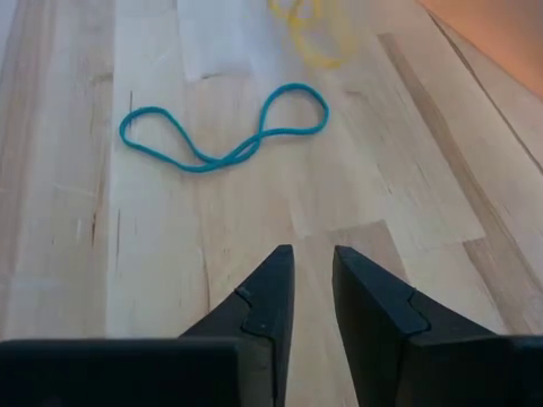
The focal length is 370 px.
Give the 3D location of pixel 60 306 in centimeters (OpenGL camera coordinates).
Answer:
(-9.4, -4.6, -16.7)

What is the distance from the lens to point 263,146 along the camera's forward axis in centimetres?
20.6

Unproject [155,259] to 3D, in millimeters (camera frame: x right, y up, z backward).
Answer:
(-54, -26, -176)

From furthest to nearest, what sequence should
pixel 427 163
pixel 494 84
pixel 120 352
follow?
pixel 494 84 > pixel 427 163 > pixel 120 352

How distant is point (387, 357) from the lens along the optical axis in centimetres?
6.8

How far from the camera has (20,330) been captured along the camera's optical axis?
6.44 inches

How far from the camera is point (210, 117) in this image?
220 mm

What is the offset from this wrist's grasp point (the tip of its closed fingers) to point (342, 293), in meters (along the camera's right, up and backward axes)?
(0.004, -0.005, 0.014)

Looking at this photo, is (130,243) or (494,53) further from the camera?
(494,53)

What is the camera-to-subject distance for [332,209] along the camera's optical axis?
18.2 cm

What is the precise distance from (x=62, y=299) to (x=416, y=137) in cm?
19.5

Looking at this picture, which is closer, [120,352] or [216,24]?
[120,352]

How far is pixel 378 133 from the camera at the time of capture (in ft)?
0.671

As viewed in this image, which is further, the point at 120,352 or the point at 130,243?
the point at 130,243

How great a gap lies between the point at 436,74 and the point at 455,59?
0.065 ft

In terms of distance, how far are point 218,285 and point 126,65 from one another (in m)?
0.170

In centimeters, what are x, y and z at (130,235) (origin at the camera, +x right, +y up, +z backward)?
(-6.9, -1.6, -18.3)

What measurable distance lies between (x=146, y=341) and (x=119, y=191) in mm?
176

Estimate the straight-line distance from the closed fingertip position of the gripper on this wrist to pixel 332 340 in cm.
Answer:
5.8

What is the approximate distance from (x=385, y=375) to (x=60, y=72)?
0.888 feet

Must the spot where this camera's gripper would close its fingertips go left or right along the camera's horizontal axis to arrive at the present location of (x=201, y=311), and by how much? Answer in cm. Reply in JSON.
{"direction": "left", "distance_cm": 4.5}

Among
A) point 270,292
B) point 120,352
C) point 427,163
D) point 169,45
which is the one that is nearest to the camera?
point 120,352

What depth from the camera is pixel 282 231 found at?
179 millimetres

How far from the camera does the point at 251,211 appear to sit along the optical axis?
0.185 m

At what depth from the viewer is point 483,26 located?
0.237 metres

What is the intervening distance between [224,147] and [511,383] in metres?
0.184

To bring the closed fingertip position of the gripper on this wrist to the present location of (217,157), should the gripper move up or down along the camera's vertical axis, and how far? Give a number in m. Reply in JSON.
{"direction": "up", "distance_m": 0.043}
